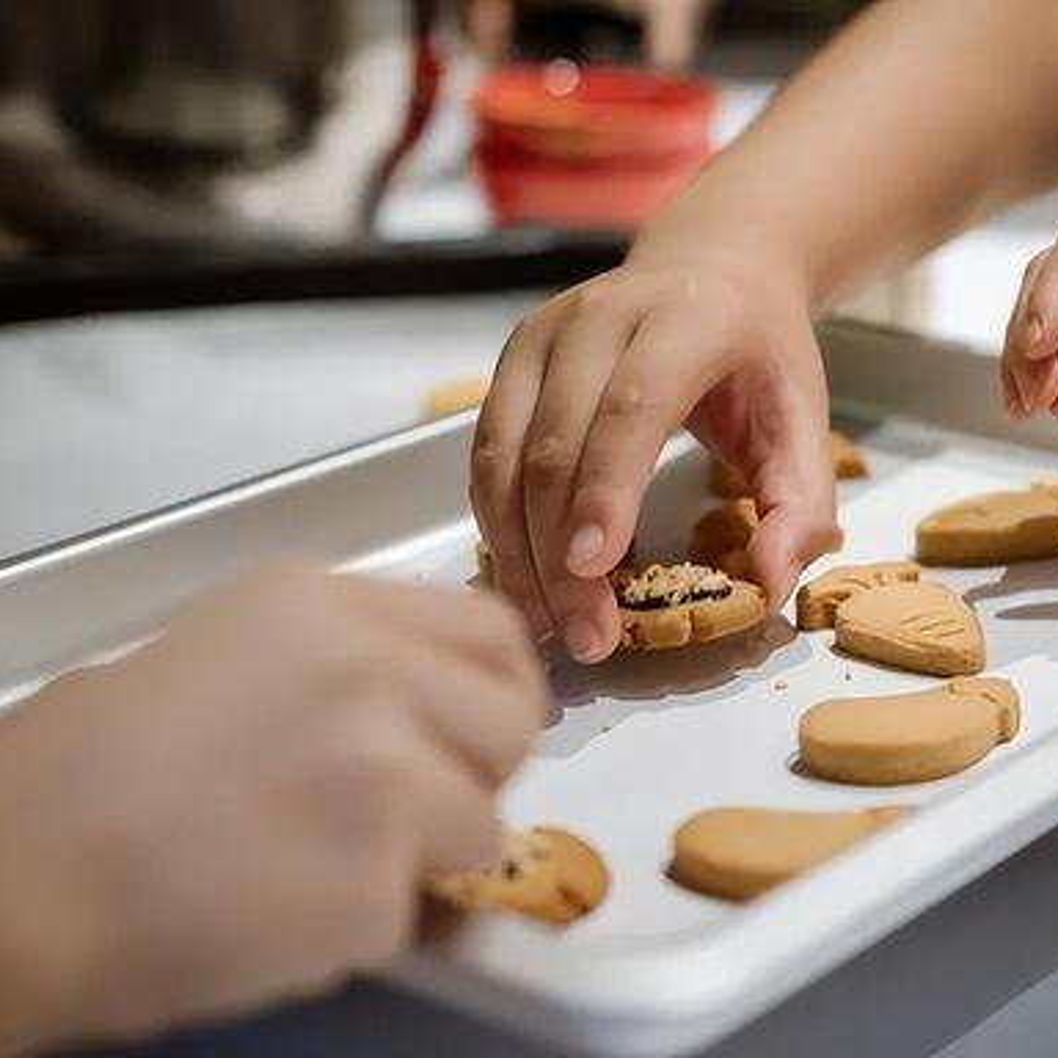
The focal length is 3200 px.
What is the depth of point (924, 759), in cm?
95.7
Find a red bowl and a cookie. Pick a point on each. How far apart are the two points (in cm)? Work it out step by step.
Red bowl: at (588, 141), depth: about 162.9 cm
Cookie: at (764, 847), depth: about 88.5 cm
Offset across the image: about 29.4 cm
Depth offset = 162.9 - 88.5 = 74.4 cm
Total distance = sqrt(offset across the image^2 + depth offset^2) = sqrt(29.4^2 + 74.4^2) = 80.0 cm
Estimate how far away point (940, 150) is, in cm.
127.0
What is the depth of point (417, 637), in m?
0.804
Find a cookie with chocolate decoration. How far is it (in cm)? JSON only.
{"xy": [533, 880], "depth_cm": 86.1}
